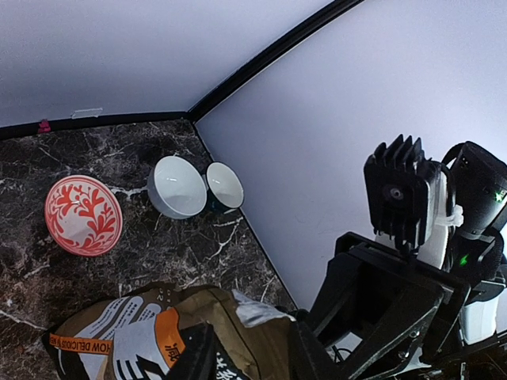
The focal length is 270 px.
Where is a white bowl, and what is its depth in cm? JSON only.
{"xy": [177, 189], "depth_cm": 51.1}
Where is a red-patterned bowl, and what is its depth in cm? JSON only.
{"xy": [83, 211], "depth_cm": 35.1}
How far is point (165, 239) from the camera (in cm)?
47.4
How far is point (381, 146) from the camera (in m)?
0.12
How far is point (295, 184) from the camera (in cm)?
68.8
